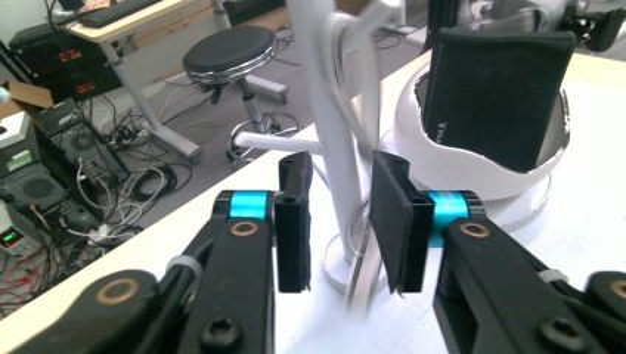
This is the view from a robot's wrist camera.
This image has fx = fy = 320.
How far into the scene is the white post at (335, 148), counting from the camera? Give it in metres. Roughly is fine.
Approx. 0.18 m.
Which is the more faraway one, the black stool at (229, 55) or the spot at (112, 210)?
The spot at (112, 210).
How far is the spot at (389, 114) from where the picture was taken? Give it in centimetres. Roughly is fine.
Approx. 43 cm.
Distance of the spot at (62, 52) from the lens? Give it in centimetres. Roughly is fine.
Approx. 212 cm.
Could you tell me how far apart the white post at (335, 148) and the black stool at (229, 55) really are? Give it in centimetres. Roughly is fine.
Approx. 92 cm.
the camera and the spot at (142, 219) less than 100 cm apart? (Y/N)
N.
